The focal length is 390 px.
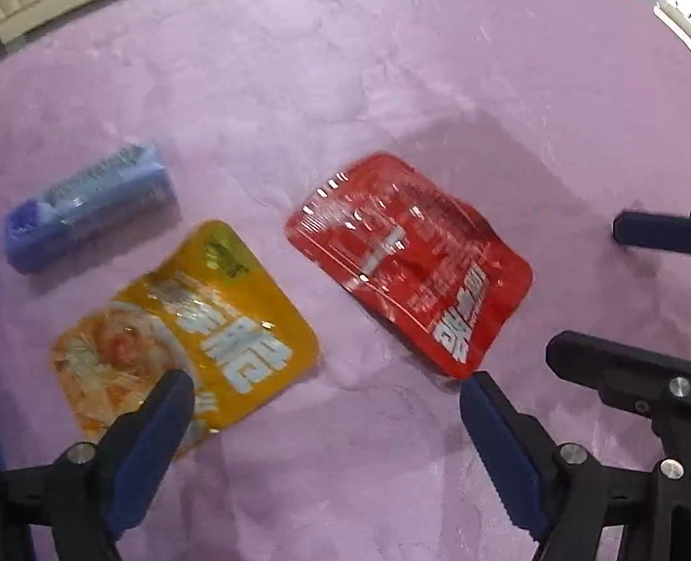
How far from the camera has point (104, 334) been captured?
0.108 m

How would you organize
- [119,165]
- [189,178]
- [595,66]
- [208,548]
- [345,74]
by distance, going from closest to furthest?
[208,548], [119,165], [189,178], [345,74], [595,66]

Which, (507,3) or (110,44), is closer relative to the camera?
(110,44)

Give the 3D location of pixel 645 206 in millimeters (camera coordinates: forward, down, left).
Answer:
(157, -37, -159)

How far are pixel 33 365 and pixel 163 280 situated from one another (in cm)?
6.2

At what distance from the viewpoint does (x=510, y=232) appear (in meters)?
0.140

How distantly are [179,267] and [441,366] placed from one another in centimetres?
9.0

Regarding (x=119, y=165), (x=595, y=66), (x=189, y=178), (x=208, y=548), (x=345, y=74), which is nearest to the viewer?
(x=208, y=548)

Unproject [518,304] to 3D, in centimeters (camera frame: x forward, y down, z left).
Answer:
(12.6, 0.9, -6.0)

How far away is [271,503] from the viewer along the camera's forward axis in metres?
0.099

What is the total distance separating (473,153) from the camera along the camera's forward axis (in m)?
0.154

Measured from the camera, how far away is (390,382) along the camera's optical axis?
0.381 ft

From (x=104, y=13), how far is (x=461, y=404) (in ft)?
1.007

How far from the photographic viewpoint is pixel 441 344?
0.382 feet

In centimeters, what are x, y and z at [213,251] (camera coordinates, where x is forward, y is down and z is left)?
(12.3, -0.9, 4.4)

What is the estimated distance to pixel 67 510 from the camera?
4.8cm

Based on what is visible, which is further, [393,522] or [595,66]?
[595,66]

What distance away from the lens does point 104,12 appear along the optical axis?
0.182 m

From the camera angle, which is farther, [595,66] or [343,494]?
[595,66]

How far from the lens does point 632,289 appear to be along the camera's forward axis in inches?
5.43

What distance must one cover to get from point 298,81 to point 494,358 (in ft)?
0.468

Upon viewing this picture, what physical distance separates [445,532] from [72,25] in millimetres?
350

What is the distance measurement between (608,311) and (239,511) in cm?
15.3
